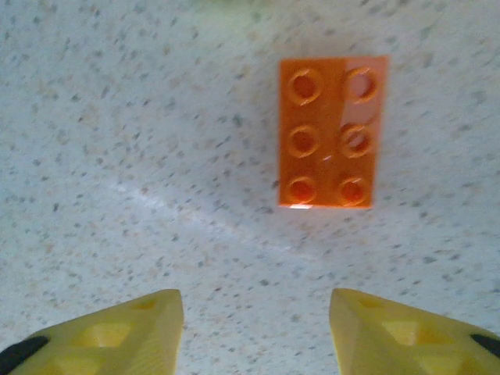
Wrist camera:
How long would the orange brick be if I held it up to a ruler?
~1.8 inches
How wide is the orange brick where the fingers would close on it?
~1.2 inches
